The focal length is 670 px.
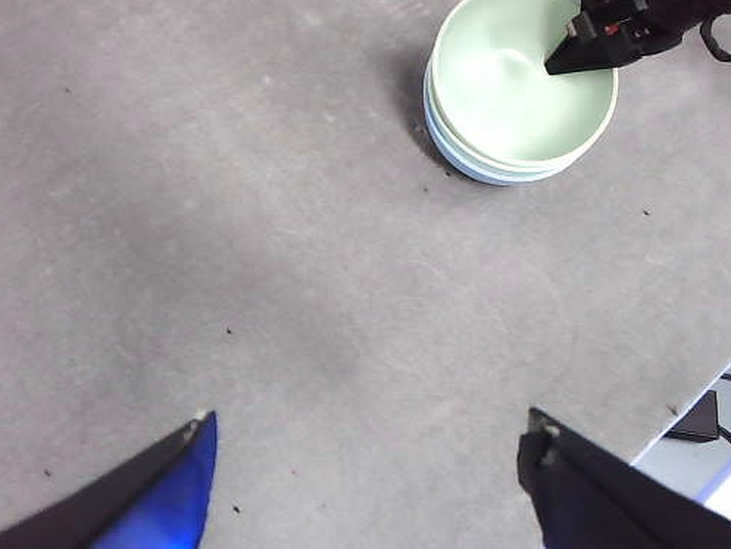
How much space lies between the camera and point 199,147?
0.539m

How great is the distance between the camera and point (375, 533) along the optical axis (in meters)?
0.440

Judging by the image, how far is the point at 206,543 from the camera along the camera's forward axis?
16.87 inches

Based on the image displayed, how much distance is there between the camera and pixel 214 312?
0.487 metres

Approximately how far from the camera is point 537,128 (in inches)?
20.81

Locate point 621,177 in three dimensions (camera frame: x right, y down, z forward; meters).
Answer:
(0.217, -0.082, 0.569)

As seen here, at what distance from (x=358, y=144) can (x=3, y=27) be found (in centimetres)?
30.8

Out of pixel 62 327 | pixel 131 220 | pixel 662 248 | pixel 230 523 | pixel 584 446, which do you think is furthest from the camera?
pixel 662 248

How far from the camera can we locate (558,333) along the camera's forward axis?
50.8cm

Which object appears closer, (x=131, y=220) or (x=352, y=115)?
(x=131, y=220)

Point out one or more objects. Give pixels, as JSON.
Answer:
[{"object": "black cable", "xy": [730, 437]}]

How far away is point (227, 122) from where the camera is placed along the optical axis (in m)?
0.551

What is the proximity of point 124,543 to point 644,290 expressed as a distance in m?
0.510

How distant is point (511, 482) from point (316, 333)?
6.82 inches

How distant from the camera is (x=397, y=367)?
1.591 ft

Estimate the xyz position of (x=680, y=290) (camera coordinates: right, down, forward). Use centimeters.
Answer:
(25.2, 1.3, 53.4)

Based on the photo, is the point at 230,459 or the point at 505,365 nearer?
the point at 230,459

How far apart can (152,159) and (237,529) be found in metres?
0.287
